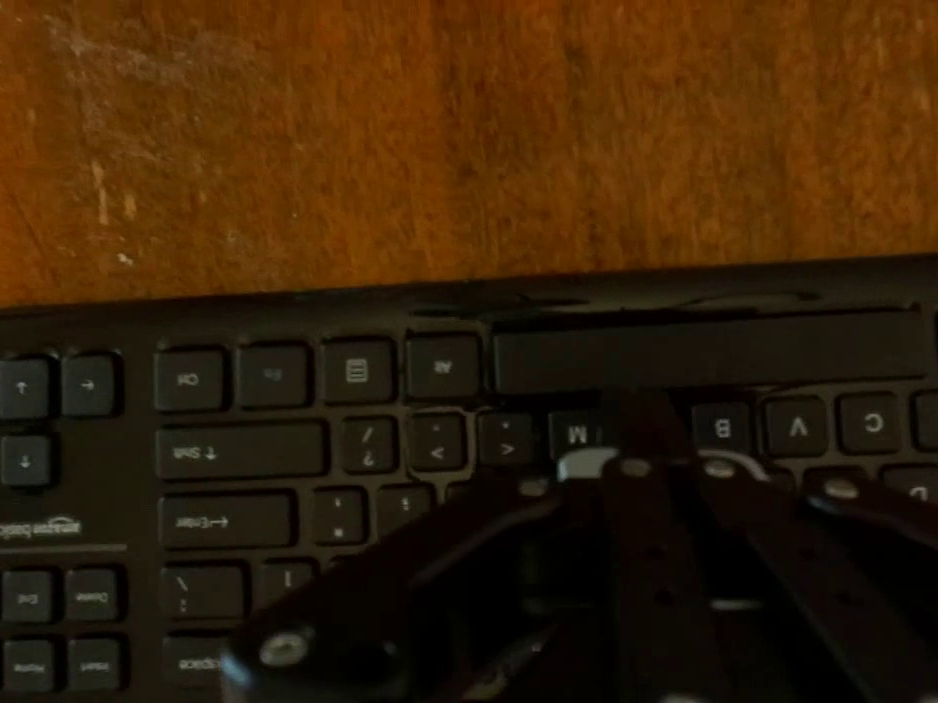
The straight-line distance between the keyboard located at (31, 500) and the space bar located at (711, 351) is 19cm.
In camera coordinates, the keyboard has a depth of 21cm.
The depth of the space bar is 19cm.
